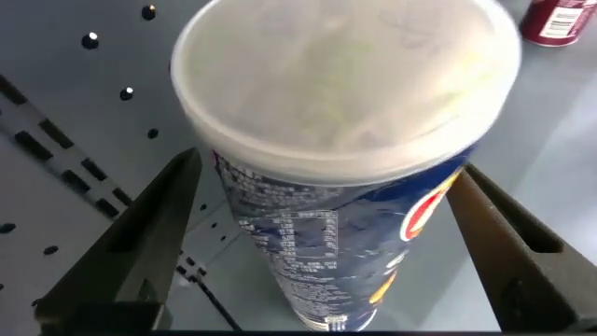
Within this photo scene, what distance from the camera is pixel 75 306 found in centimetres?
6.6

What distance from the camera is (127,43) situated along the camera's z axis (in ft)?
0.430

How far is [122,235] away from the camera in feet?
0.272

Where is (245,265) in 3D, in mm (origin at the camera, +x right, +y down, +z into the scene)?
(-44, 75, 252)

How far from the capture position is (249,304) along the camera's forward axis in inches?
9.29

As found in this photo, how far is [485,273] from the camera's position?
0.095m

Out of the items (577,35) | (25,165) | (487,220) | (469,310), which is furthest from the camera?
(577,35)

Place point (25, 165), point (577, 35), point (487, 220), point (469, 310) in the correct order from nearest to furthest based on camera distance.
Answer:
point (487, 220) < point (25, 165) < point (469, 310) < point (577, 35)

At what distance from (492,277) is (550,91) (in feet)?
1.166

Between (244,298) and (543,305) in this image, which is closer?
(543,305)

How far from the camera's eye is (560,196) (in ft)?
0.846

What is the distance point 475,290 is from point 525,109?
0.220 metres

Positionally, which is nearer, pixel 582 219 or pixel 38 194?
pixel 38 194

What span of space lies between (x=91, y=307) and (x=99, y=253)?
1.6cm

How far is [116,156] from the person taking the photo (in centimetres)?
15.3

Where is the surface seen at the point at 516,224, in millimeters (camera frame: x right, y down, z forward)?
(62, 14, 88)

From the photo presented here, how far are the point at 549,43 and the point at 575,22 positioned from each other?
2.6 cm

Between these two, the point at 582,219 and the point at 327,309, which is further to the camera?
the point at 582,219

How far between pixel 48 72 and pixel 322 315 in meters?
0.159

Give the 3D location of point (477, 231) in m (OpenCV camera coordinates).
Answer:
(0.057, 0.018, 0.098)

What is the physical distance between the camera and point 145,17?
5.17 inches

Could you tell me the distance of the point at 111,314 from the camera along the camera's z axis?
0.064 m

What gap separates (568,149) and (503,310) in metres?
0.286
